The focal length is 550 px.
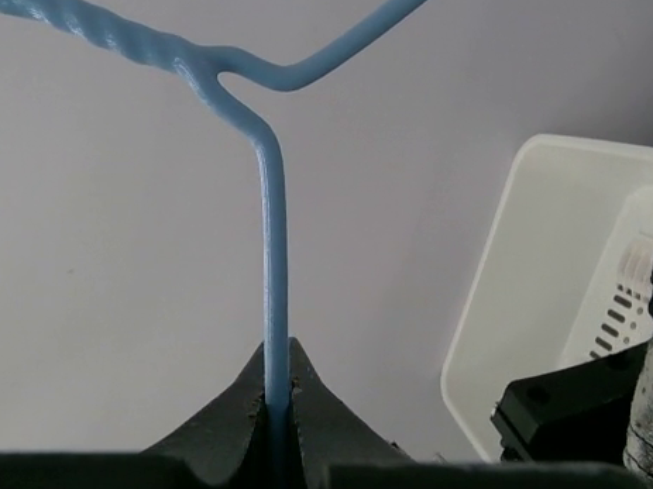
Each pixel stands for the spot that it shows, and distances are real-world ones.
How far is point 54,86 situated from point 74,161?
3.03 inches

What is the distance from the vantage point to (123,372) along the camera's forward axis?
0.646 metres

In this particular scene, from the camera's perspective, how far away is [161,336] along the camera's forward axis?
0.643 metres

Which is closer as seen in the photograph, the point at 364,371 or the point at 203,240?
the point at 203,240

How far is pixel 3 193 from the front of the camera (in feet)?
1.866

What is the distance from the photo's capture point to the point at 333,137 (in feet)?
2.047

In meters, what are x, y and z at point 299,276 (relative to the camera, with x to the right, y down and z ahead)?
(-0.033, 0.039, 0.659)

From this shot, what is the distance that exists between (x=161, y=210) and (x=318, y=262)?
0.190 m

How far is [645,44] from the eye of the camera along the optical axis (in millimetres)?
663

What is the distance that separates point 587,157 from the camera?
0.589 metres

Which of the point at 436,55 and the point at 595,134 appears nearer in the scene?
the point at 436,55

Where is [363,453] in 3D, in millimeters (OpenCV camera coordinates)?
(5, 29, 77)

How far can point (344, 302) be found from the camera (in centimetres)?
67.9

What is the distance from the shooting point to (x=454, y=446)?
0.766 metres

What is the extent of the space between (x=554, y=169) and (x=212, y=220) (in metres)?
0.399

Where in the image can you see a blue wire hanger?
(274, 250)

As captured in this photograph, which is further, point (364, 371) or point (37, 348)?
point (364, 371)

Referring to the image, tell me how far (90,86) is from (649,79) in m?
0.632
